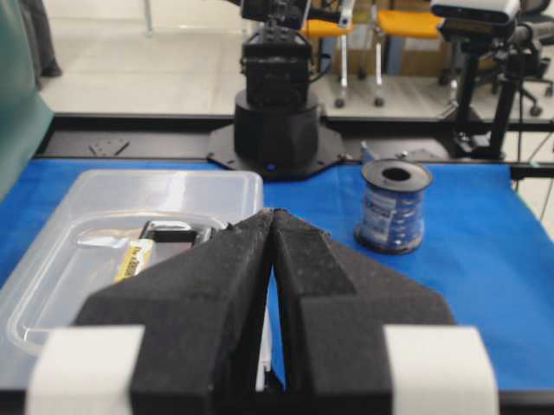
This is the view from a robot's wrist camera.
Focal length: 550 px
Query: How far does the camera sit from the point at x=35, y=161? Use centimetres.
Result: 84.1 cm
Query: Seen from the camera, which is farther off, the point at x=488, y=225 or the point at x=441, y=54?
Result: the point at x=441, y=54
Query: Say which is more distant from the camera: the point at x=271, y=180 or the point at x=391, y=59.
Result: the point at x=391, y=59
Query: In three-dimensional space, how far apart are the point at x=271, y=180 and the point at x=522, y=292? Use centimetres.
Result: 70.4 cm
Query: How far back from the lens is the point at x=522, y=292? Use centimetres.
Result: 9.6 cm
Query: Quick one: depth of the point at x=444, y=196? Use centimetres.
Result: 76.8 cm
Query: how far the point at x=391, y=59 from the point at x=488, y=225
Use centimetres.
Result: 323.3 cm
